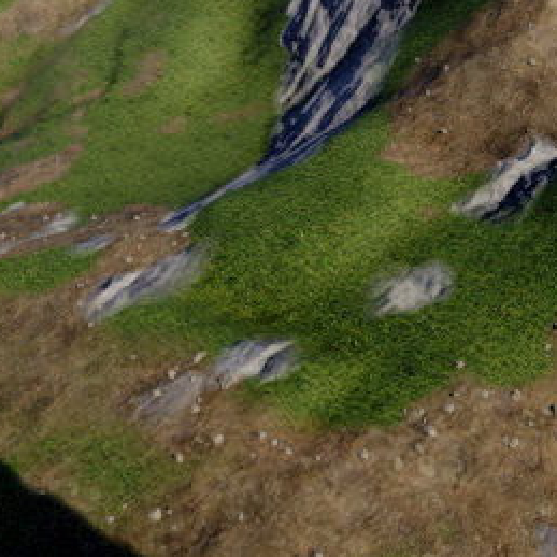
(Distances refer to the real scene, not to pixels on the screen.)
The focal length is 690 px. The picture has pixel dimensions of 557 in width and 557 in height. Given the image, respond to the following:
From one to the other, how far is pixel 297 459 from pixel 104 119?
28483mm

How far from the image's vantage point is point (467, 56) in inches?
1072

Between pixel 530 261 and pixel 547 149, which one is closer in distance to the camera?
pixel 530 261

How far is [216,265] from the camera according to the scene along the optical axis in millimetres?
25204

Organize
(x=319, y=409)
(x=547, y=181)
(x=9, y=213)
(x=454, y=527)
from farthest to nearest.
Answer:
1. (x=9, y=213)
2. (x=547, y=181)
3. (x=319, y=409)
4. (x=454, y=527)

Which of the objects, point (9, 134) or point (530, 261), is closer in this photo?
point (530, 261)

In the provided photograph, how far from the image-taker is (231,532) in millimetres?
16635

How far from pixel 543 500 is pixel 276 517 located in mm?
5902

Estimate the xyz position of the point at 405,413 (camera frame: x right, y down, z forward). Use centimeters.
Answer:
(315, 327, 1803)

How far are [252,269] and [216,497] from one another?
348 inches

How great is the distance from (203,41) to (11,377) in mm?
27141

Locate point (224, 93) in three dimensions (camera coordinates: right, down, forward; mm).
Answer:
(-3259, -11191, 39937)

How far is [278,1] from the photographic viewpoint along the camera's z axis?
4157 centimetres

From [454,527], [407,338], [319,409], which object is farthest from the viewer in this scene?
[407,338]

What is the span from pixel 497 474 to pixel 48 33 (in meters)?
46.4

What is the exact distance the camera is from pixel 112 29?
47271 millimetres

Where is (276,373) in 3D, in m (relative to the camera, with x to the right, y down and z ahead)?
(-0.10, 2.52, 19.92)

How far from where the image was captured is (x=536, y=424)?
56.5 feet

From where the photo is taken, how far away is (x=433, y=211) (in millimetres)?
23505

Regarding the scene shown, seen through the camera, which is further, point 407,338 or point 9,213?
point 9,213

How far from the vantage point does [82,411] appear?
20737 mm

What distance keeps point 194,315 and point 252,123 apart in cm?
1686

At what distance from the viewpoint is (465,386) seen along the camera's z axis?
18248 mm
